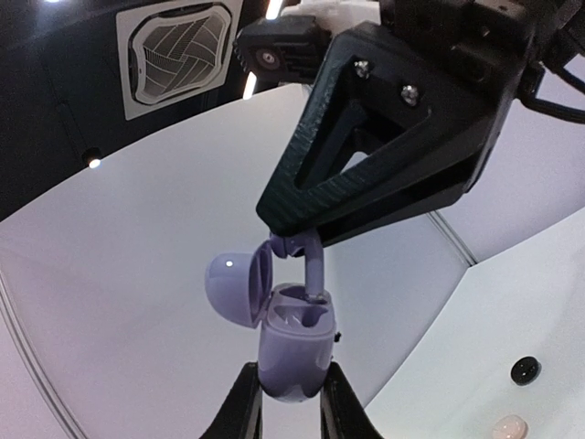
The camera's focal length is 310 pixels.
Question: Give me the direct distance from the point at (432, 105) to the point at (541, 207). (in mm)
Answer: 919 mm.

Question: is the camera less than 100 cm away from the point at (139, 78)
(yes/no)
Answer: No.

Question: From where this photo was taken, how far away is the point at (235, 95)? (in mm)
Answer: 2982 mm.

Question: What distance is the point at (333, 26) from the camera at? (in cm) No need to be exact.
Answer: 14 cm.

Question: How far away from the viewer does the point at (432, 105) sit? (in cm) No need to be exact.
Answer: 8 cm.

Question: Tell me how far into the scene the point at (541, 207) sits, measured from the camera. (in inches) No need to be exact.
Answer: 28 in.

